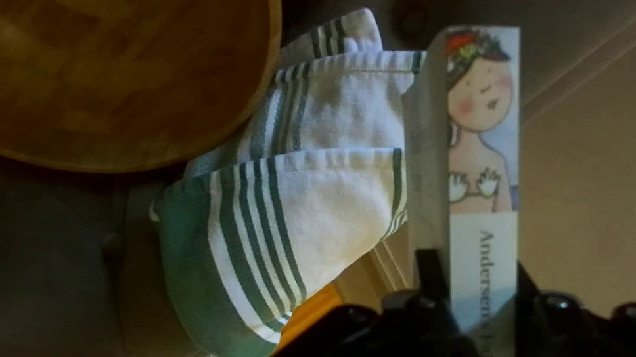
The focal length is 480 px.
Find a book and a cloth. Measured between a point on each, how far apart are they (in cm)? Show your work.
Book: pixel (460, 96), depth ≈ 12.5 cm
Cloth: pixel (282, 205), depth ≈ 35.4 cm
Gap across the image ≈ 9.5 cm
Depth gap = 35.4 - 12.5 = 22.9 cm
Distance = √(gap across the image² + depth gap²) = √(9.5² + 22.9²) = 24.8 cm
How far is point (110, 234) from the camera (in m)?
0.42
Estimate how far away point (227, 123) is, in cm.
38.0
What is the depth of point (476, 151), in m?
0.13
